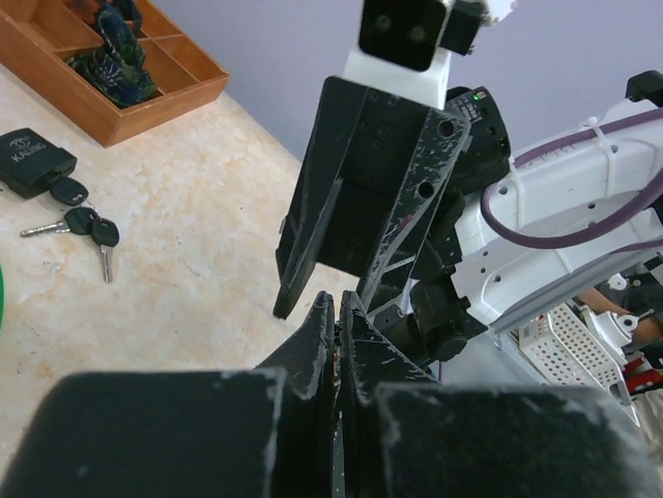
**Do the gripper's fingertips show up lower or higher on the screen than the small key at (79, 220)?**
lower

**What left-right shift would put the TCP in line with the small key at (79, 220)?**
23.2 centimeters to the left

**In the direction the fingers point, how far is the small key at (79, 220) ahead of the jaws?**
16.6 centimeters

